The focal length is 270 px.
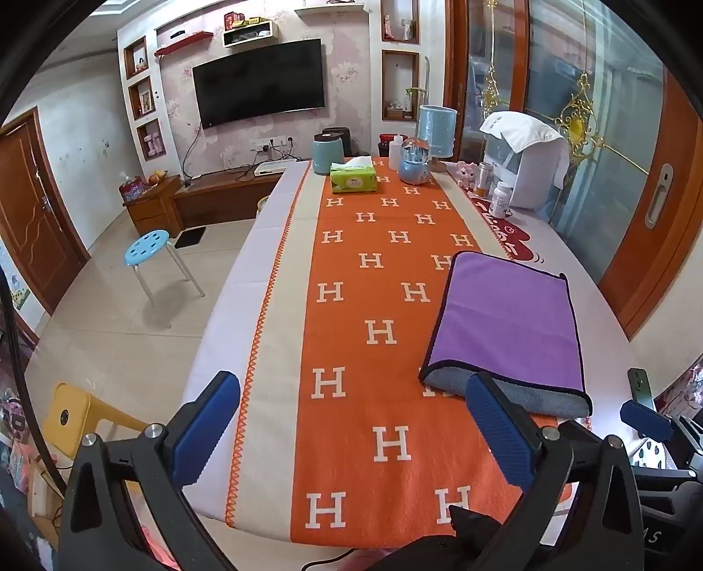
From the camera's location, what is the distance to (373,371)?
370 millimetres

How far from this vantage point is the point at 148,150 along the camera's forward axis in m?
1.82

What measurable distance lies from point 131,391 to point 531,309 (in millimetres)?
1771

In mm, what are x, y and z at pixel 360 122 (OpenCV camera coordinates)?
(88, -1474, 1930)

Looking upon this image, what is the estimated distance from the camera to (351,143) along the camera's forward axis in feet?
6.78

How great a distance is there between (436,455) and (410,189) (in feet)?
2.41

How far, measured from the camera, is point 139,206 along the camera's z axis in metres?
1.82

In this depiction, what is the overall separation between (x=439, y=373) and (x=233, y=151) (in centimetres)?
254.7

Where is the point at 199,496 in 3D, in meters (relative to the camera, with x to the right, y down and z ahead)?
(-0.193, 0.254, 0.235)

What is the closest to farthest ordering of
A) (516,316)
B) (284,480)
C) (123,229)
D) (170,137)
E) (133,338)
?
(284,480)
(516,316)
(133,338)
(170,137)
(123,229)

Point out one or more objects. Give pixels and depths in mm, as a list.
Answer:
- blue stool (146, 247): 1156 mm
- white appliance (527, 166): 600 mm
- green tissue box (353, 175): 723 mm
- purple towel (509, 316): 422 mm
- blue lamp (436, 131): 780 mm
- blue kettle (326, 147): 803 mm

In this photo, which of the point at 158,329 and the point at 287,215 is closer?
the point at 287,215

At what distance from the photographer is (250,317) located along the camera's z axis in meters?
0.44

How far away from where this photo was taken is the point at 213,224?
2.17 meters

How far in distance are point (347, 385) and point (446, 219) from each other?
510 mm

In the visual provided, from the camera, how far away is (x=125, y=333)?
134.9 centimetres

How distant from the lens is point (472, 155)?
1524mm

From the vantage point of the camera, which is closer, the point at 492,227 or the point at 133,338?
the point at 492,227
